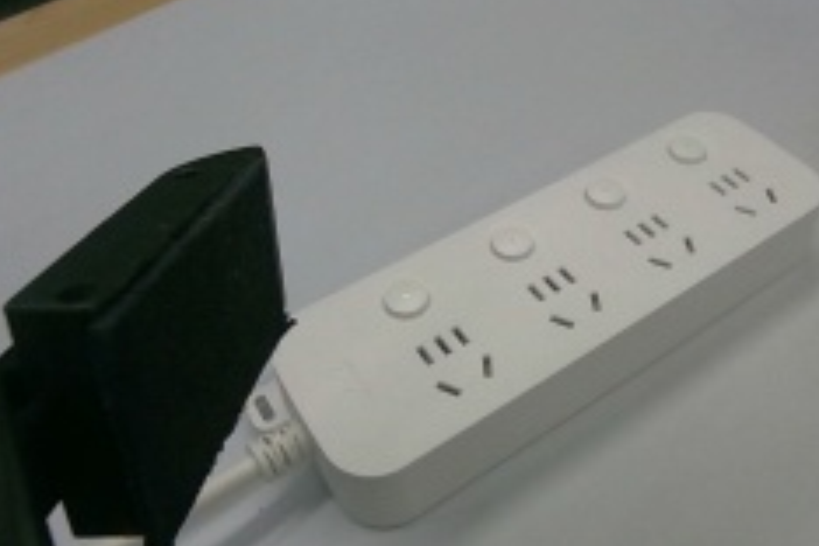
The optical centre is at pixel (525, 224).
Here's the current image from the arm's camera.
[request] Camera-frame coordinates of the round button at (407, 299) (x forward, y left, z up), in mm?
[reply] [248, 38, -24]
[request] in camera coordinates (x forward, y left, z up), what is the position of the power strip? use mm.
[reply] [232, 27, -43]
